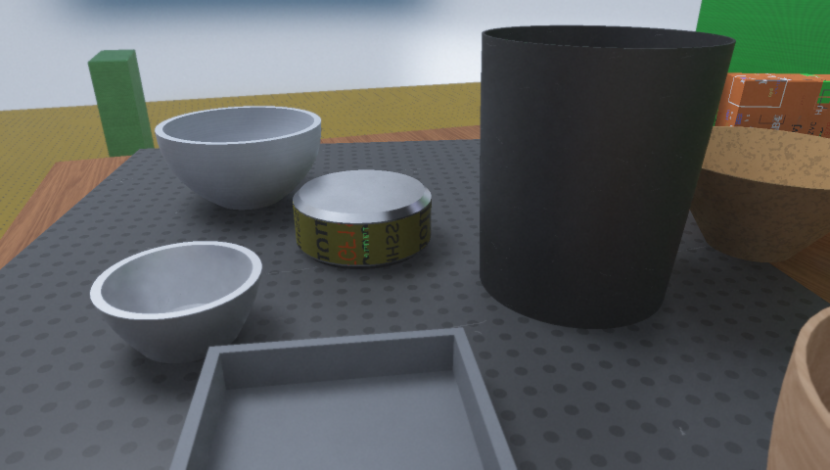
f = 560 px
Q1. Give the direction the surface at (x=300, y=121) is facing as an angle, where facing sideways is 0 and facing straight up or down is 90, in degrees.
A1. 5

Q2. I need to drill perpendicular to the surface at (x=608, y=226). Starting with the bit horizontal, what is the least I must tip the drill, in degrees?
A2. 3

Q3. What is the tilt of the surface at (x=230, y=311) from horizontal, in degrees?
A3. 73

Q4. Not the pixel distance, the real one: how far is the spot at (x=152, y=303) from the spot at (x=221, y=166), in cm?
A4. 12

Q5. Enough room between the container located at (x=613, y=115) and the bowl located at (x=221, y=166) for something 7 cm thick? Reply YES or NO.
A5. YES

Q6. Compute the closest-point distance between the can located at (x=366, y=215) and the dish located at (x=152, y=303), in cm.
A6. 5

